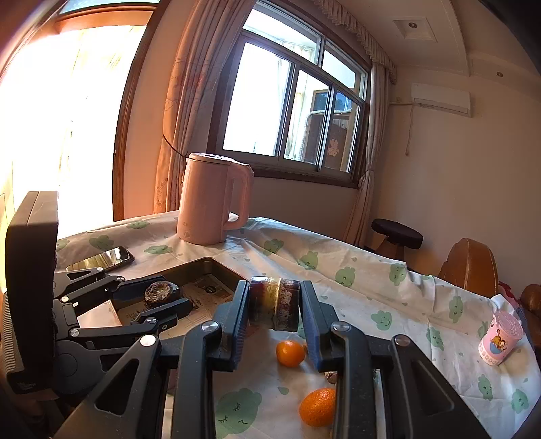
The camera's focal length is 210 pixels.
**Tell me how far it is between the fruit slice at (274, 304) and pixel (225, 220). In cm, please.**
43.0 cm

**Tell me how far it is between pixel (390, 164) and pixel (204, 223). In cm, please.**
249.3 cm

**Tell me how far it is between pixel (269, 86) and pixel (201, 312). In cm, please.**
157.9 cm

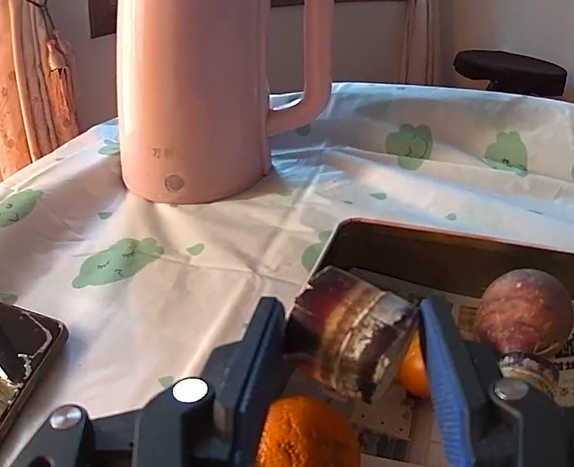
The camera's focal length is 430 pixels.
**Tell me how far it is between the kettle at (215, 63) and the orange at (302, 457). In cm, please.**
27.5 cm

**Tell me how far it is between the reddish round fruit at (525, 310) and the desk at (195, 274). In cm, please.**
19.2 cm

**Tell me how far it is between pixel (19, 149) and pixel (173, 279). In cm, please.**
69.9 cm

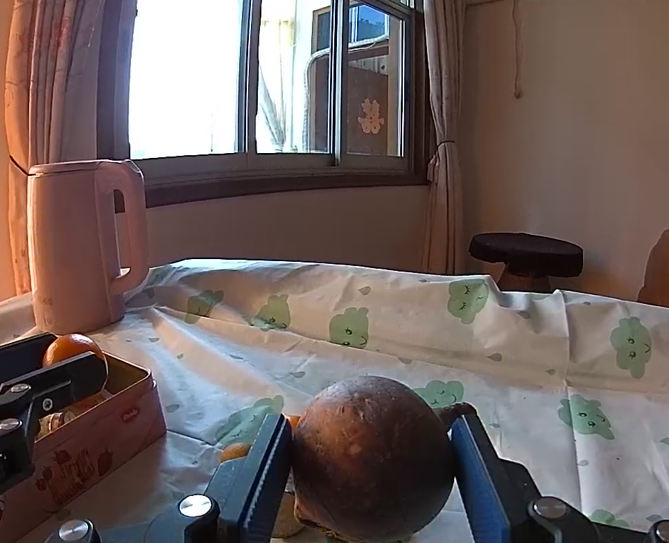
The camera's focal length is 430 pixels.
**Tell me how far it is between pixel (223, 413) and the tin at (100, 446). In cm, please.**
10.5 cm

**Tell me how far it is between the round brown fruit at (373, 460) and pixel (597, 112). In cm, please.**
253.3 cm

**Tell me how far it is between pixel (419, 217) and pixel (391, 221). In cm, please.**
26.2 cm

